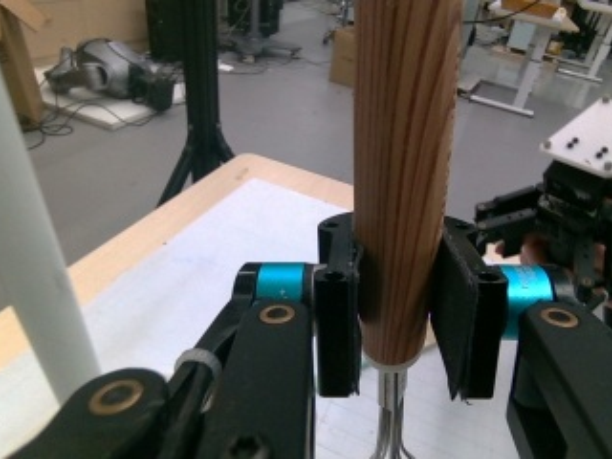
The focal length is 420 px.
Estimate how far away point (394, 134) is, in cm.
7.7
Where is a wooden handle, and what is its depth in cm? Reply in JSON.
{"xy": [408, 29], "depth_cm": 7.1}
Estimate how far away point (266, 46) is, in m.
3.383
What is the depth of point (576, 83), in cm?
441.6
